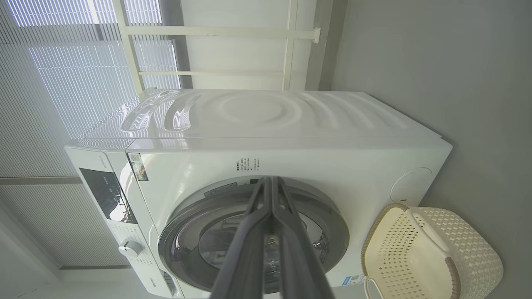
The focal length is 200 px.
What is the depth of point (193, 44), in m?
1.091
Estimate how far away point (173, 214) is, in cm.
47.1
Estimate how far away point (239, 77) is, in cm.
120.5
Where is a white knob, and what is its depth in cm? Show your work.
Position in the image: (130, 249)
Endpoints: (122, 242), (139, 254)
Size in pixels = √((139 − 122)² + (254 − 242)²) = 21 px
Physical size ≈ 5.3 cm
Depth = focal length × physical size / size in pixels = 200 × 5.3 / 21 = 50.5 cm
